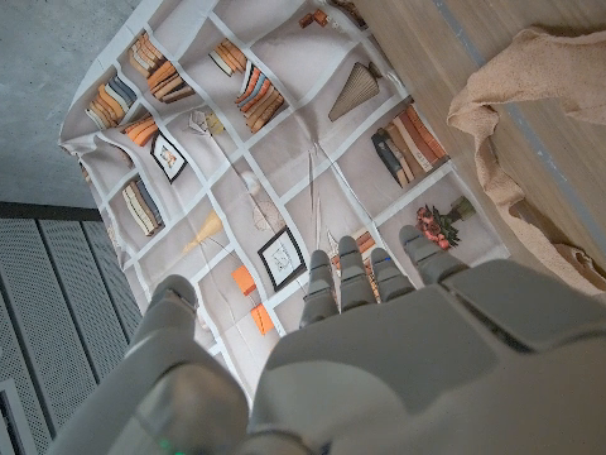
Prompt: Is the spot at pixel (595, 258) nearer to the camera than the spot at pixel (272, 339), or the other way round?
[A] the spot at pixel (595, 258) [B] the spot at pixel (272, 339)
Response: A

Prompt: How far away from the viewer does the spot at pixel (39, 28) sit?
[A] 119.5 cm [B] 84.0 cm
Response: B

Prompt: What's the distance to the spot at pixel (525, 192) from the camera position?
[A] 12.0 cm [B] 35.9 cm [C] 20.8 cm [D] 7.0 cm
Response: B

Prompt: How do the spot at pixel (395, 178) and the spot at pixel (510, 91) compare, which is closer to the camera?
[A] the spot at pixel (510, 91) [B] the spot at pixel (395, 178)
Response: A

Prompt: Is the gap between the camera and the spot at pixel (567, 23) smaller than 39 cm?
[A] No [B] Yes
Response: B

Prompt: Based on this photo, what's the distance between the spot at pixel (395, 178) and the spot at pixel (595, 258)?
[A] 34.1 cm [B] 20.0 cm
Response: A

